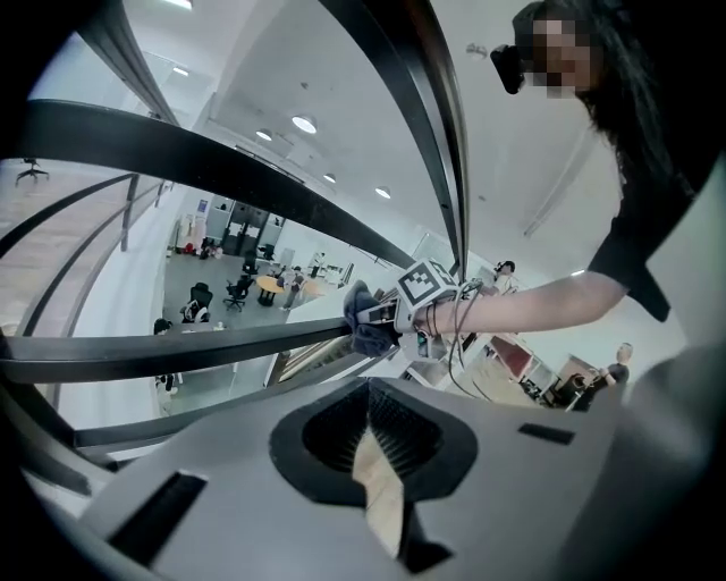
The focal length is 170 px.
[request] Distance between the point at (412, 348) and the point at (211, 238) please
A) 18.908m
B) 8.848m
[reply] B
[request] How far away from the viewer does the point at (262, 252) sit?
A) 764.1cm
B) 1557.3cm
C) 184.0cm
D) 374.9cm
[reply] A
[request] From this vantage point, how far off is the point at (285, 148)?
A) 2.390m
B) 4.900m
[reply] B
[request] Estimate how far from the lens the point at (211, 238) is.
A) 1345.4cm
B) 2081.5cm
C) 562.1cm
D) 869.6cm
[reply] C
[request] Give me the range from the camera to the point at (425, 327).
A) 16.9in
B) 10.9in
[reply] B
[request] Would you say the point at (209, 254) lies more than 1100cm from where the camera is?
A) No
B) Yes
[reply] A
